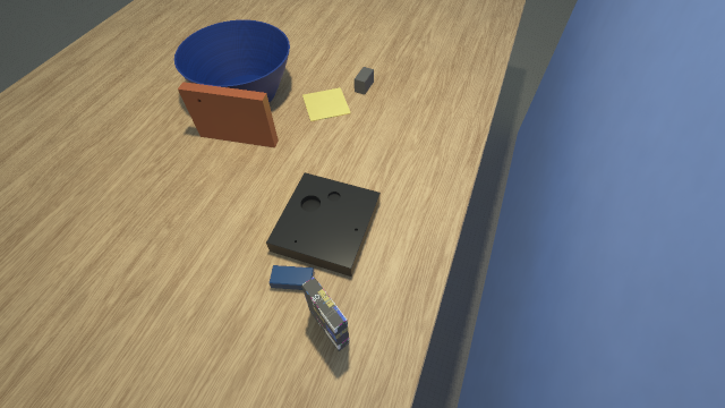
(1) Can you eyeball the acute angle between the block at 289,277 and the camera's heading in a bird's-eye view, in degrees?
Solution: 86
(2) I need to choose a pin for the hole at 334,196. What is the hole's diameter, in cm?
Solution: 2.2
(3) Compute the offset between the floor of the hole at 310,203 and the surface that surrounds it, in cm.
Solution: 1.3
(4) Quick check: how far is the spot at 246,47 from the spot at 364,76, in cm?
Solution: 28.7
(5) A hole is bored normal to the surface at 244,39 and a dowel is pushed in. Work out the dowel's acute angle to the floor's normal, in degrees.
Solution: 66
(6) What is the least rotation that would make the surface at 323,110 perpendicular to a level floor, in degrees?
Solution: 90
